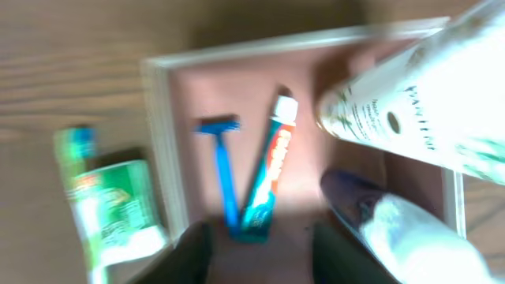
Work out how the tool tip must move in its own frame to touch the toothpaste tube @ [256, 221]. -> right 0.3 centimeters / down 11.3 centimeters / forward 12.7 centimeters
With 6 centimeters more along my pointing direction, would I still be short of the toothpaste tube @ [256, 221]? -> yep
